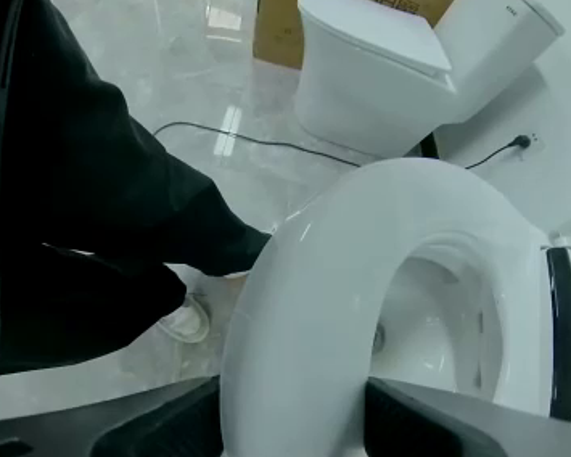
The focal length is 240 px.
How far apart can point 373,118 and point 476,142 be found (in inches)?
13.53

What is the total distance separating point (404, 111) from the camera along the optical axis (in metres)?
0.650

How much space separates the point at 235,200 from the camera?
749mm

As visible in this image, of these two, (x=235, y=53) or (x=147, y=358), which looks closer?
(x=147, y=358)

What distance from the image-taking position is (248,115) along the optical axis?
0.842m

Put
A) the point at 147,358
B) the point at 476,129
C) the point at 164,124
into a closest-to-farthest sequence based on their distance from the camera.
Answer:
the point at 147,358 → the point at 476,129 → the point at 164,124

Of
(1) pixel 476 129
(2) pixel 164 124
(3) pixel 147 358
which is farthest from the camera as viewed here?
(2) pixel 164 124

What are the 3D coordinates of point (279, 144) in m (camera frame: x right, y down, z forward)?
(-0.023, -0.290, 0.827)

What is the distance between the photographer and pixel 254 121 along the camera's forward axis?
0.837m

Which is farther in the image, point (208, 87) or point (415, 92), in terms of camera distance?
point (208, 87)

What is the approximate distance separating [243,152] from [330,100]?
0.316m

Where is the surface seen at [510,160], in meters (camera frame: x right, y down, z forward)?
(0.615, -0.211, 0.524)

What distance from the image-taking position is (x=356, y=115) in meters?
0.717

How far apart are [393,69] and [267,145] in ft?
1.469

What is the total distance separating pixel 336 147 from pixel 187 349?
80.6 cm

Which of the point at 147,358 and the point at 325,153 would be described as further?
the point at 325,153

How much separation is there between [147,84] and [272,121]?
51.9 centimetres

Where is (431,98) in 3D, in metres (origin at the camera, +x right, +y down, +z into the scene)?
(0.381, -0.355, 0.562)

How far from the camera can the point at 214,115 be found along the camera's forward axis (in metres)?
0.823

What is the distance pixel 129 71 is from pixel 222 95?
0.433 m

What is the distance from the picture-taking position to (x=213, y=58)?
0.898m

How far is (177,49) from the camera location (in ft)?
2.937

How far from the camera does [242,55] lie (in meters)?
0.924
